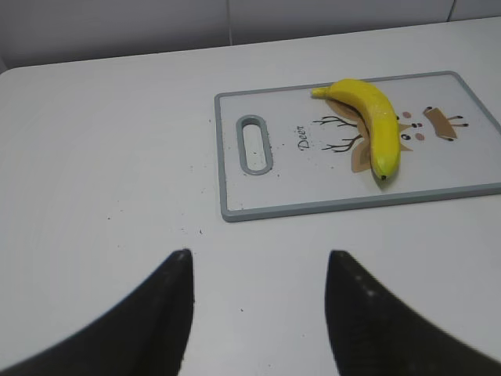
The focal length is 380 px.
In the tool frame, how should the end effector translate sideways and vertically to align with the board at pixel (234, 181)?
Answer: 0.025 m left, 0.088 m down
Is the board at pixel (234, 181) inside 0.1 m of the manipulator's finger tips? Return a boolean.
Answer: False
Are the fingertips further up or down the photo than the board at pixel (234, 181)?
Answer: Down
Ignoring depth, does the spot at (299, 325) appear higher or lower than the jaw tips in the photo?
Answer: Lower
